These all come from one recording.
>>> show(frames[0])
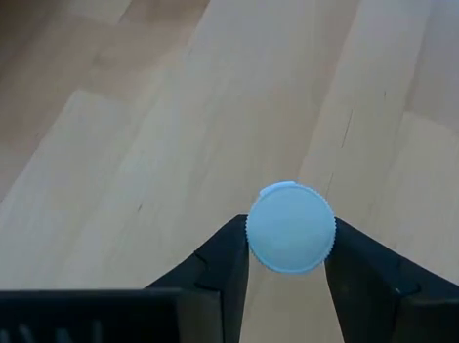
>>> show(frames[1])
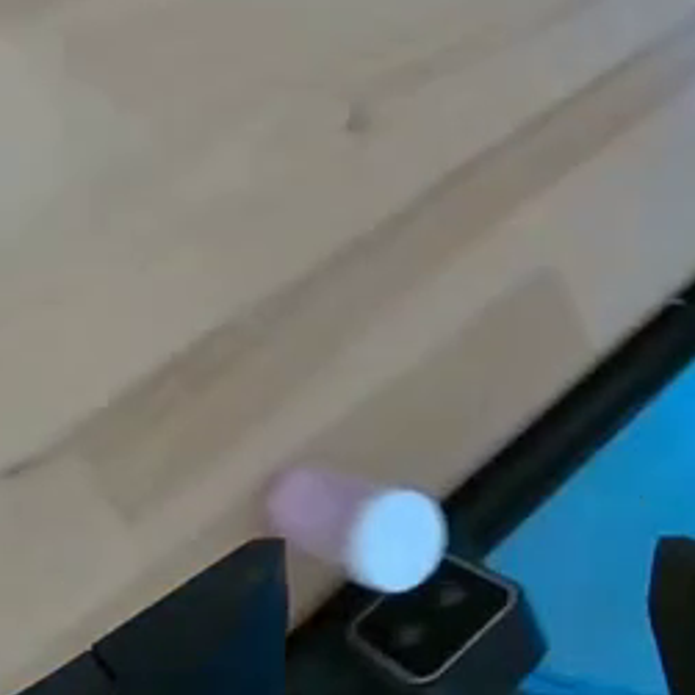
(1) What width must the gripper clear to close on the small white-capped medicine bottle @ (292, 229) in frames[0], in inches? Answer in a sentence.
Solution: The small white-capped medicine bottle @ (292, 229) in frames[0] is roughly 1.0 inches across.
